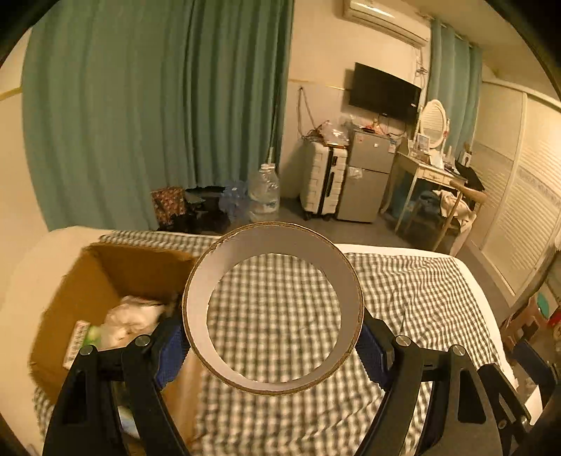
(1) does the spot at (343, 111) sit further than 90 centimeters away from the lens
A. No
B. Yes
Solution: B
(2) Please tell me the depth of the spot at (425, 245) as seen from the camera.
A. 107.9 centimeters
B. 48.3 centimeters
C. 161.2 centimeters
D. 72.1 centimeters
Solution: C
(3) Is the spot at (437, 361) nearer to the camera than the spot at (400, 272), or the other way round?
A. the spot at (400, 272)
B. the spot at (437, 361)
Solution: B
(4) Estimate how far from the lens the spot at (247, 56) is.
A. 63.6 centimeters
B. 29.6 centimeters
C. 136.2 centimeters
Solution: C
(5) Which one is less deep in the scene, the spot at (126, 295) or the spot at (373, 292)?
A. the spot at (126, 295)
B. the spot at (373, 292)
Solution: A
